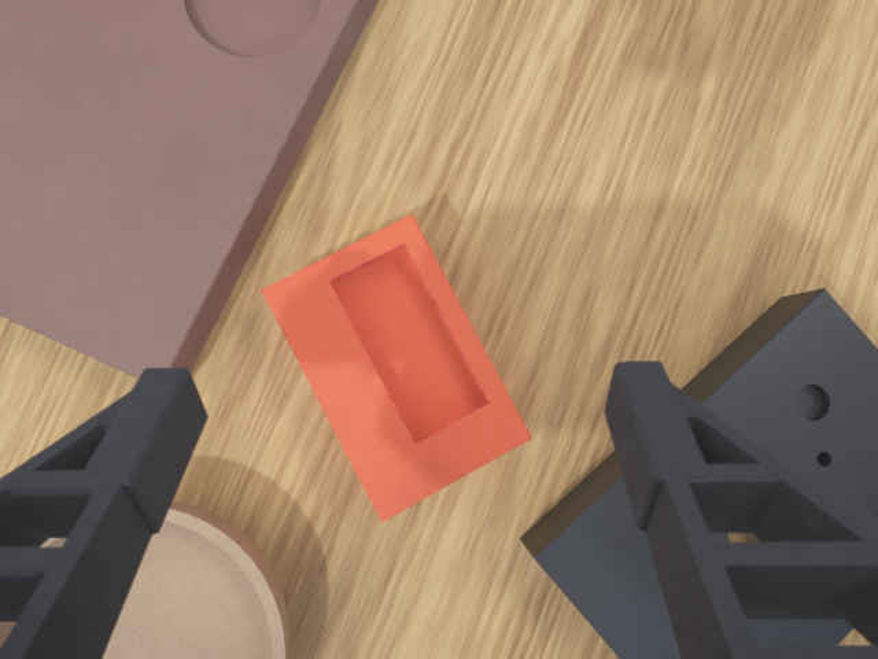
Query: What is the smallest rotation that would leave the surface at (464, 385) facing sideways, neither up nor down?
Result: 90 degrees.
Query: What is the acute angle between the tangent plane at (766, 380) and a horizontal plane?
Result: 0 degrees.
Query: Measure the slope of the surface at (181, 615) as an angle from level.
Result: 0 degrees.
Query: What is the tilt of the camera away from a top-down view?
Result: 6 degrees.
